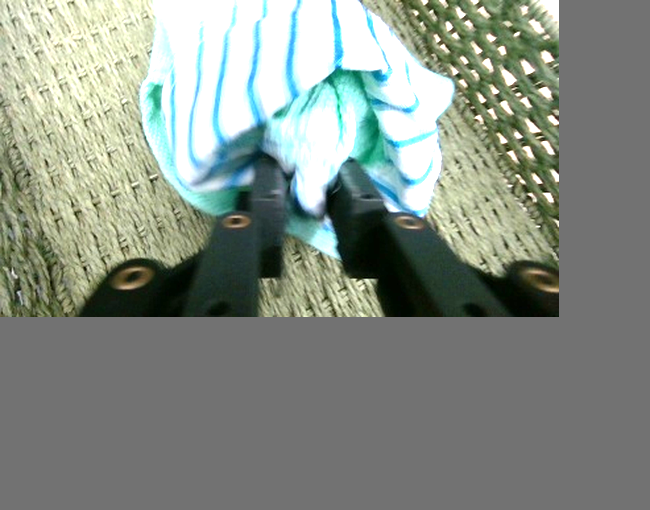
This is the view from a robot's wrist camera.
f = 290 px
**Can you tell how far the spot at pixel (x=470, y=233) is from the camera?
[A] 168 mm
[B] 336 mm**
[A] 168 mm

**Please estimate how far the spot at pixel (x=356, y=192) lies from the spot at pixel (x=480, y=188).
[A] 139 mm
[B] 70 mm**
[A] 139 mm

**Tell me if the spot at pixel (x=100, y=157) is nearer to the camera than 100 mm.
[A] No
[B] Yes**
[A] No

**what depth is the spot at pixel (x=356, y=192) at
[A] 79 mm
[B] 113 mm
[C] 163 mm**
[A] 79 mm

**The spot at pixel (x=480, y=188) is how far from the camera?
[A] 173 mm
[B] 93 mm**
[A] 173 mm

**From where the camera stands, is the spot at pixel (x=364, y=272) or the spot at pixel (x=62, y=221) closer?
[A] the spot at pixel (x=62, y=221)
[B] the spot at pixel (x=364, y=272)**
[B] the spot at pixel (x=364, y=272)

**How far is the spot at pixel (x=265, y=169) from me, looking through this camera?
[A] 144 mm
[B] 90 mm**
[B] 90 mm

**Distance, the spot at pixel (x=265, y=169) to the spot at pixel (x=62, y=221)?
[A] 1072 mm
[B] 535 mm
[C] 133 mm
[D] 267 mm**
[C] 133 mm

